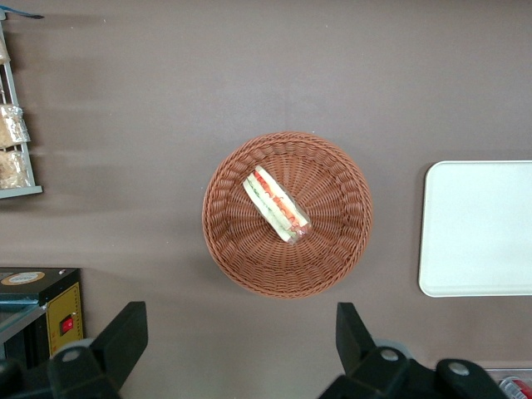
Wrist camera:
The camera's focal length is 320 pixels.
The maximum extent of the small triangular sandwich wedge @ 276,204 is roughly 141 mm.
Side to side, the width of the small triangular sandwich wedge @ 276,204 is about 57 mm.
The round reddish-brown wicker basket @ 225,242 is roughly 291 mm across.
